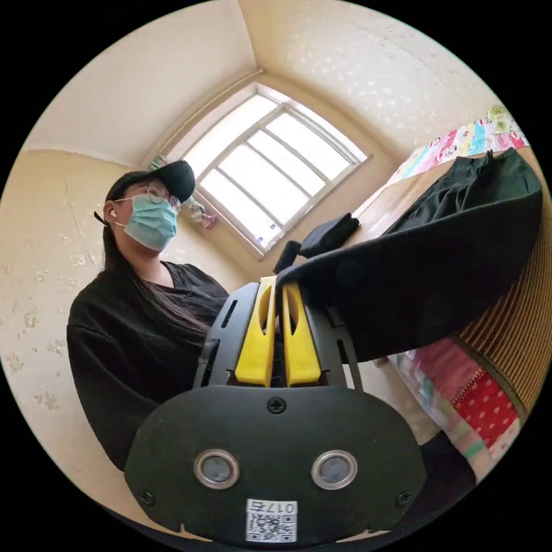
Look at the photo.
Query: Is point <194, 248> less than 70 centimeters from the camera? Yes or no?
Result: No
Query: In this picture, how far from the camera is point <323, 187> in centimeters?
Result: I'd say 166 centimeters.
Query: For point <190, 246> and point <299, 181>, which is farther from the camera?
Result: That would be point <299, 181>.
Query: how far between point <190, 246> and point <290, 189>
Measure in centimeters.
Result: The distance is about 130 centimeters.
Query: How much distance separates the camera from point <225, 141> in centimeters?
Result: Estimated at 159 centimeters.
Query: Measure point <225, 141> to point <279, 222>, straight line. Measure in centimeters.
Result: Roughly 139 centimeters.
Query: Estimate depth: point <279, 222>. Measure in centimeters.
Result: It's 182 centimeters away.
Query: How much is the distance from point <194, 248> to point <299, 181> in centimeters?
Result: 141 centimeters or so.
